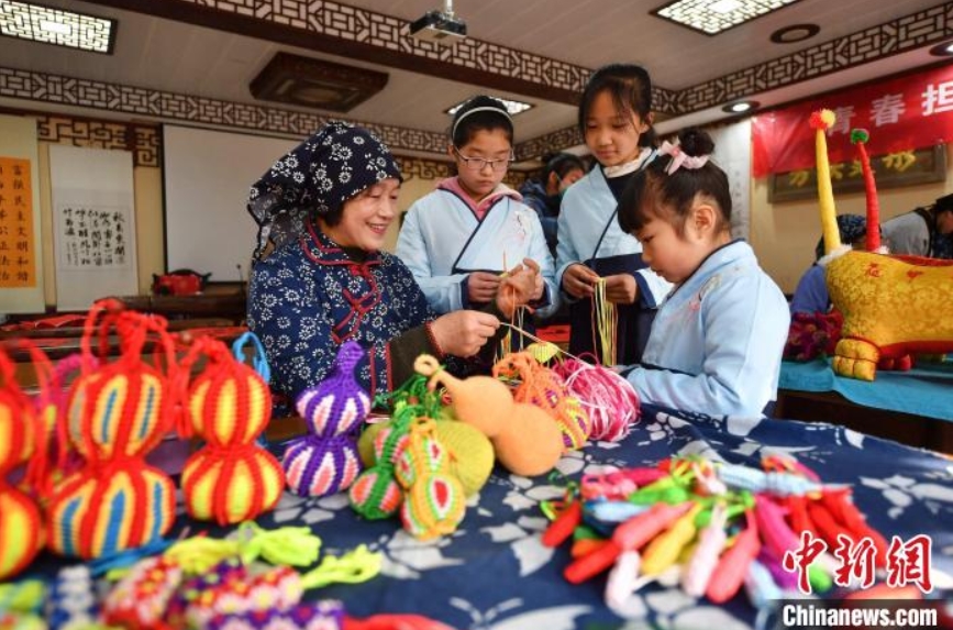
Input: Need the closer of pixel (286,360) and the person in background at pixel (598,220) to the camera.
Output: Pixel (286,360) is in front.
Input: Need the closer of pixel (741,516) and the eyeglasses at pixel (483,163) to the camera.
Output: Pixel (741,516) is in front.
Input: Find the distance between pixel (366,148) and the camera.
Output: Depth: 115.5 cm.
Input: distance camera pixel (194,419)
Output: Pixel (194,419) sits about 68.9 cm away.
